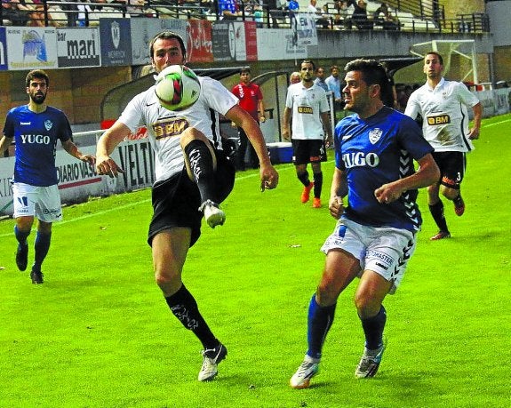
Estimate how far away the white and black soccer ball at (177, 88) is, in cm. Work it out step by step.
Edges: (154, 88), (201, 88)
True span ≈ 29.2 cm
Span in the image = 201 − 154 = 47 px
Focal length ≈ 1140 px
Depth = focal length × true span / span in the image = 1140 × 29.2 / 47 = 708.3 cm
